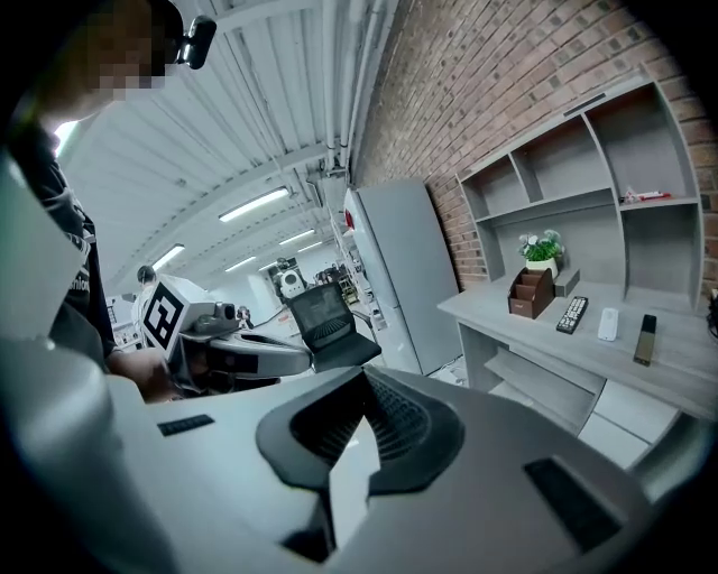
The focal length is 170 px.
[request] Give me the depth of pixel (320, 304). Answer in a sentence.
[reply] Looking through the camera, pixel (320, 304) is about 1502 mm away.
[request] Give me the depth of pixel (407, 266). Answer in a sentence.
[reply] Looking through the camera, pixel (407, 266) is about 1123 mm away.
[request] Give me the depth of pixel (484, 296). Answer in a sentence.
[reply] Looking through the camera, pixel (484, 296) is about 695 mm away.
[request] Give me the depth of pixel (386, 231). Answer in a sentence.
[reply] Looking through the camera, pixel (386, 231) is about 1075 mm away.
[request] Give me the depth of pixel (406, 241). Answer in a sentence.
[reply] Looking through the camera, pixel (406, 241) is about 1104 mm away.
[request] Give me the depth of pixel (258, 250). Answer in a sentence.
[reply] Looking through the camera, pixel (258, 250) is about 3509 mm away.
